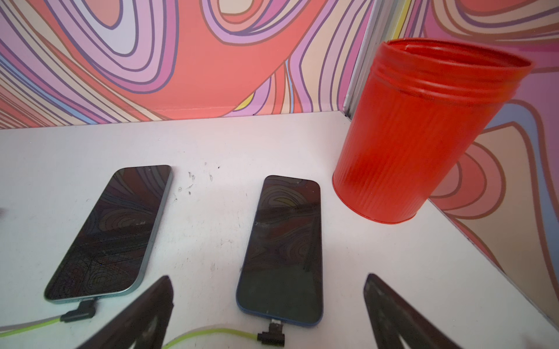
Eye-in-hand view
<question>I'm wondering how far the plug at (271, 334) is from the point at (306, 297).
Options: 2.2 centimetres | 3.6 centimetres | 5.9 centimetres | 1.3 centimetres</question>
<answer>3.6 centimetres</answer>
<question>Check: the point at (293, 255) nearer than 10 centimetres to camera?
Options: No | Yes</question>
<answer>No</answer>
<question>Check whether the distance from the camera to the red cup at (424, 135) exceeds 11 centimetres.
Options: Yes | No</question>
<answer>Yes</answer>
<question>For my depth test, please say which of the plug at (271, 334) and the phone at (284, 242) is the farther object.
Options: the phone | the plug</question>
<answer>the phone</answer>
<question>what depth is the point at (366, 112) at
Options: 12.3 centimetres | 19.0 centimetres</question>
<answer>19.0 centimetres</answer>
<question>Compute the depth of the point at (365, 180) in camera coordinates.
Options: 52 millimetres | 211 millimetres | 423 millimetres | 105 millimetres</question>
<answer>211 millimetres</answer>
